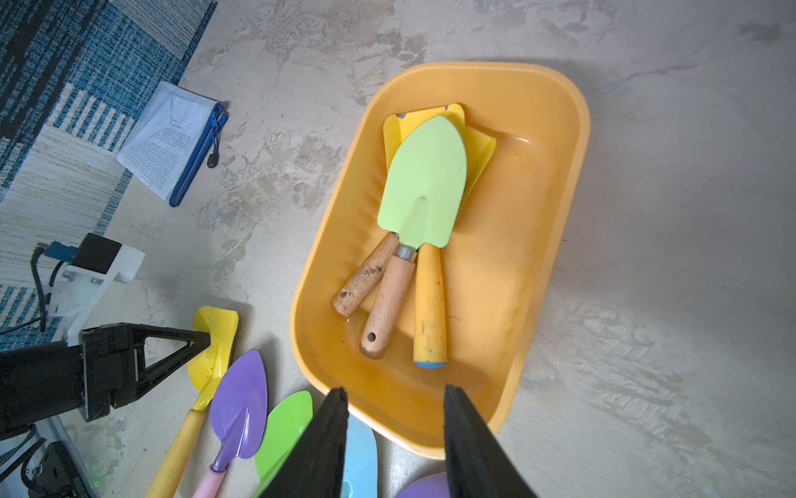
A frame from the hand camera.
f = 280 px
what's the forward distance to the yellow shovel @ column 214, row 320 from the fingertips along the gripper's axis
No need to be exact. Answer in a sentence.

I'd say 19 cm.

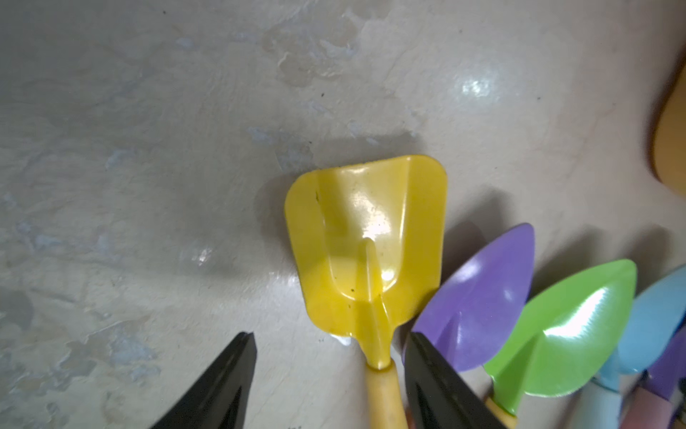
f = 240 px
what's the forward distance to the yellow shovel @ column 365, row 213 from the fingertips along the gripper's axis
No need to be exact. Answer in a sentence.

I'd say 4 cm.

